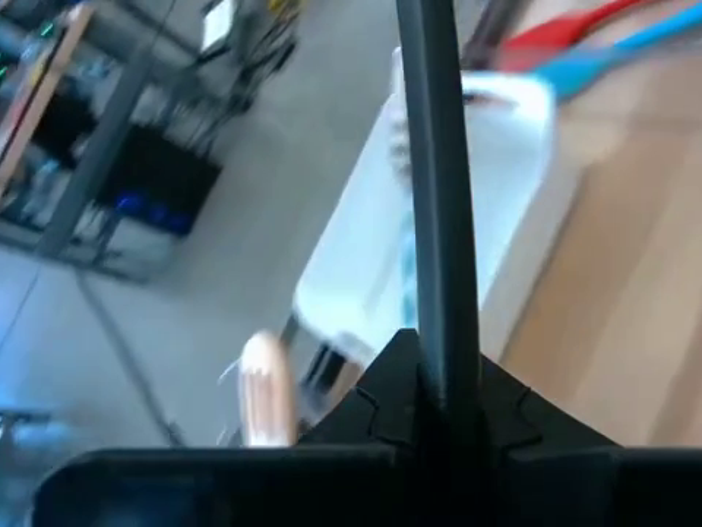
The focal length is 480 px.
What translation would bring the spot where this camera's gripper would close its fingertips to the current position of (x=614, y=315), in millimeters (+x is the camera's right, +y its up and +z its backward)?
(141, -11, -165)

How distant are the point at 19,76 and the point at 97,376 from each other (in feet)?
5.467

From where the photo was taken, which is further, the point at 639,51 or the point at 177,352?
the point at 177,352

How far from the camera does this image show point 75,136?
9.572 feet

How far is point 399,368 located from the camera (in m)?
0.084

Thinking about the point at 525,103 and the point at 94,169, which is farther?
the point at 94,169

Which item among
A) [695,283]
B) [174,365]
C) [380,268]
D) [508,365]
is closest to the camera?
[695,283]

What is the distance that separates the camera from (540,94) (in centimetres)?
26.7

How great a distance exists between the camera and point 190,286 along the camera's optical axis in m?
2.483

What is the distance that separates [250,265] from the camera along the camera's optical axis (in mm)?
2175

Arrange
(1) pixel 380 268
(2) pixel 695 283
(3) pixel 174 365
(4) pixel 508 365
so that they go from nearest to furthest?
(2) pixel 695 283
(4) pixel 508 365
(1) pixel 380 268
(3) pixel 174 365

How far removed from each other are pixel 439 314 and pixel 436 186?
19mm

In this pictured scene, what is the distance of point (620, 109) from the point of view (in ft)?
1.025

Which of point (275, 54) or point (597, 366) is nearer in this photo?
point (597, 366)

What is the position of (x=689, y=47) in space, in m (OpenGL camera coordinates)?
(0.222, 0.142, -0.293)

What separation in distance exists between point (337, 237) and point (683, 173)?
0.232 meters

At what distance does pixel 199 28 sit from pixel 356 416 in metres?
3.652

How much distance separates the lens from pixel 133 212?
98.14 inches

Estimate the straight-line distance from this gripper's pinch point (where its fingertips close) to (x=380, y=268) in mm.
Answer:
277

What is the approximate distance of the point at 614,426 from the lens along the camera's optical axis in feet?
0.835

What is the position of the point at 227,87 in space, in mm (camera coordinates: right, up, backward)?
(-742, 1067, -2929)

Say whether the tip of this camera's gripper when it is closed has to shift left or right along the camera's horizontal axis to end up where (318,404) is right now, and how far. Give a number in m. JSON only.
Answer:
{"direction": "left", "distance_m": 0.045}

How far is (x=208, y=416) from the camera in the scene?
202.3cm

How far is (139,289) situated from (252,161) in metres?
1.071

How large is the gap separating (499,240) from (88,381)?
316.8 cm

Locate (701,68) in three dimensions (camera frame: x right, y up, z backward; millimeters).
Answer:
(223, 124, -284)

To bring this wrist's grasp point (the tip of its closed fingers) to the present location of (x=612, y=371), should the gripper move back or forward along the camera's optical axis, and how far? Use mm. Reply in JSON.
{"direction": "forward", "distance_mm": 157}
